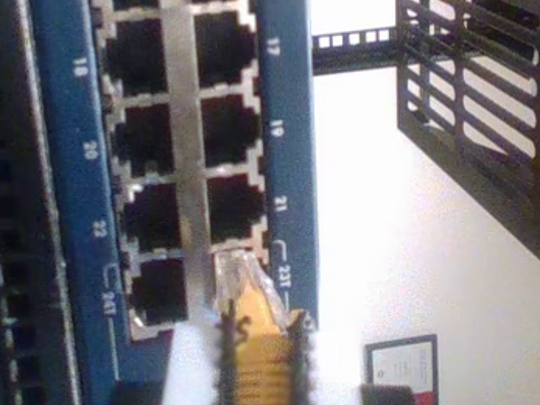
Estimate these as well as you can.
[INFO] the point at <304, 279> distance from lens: 171 mm
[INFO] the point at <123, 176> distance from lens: 156 mm
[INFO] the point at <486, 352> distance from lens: 3513 mm
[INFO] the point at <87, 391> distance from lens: 168 mm
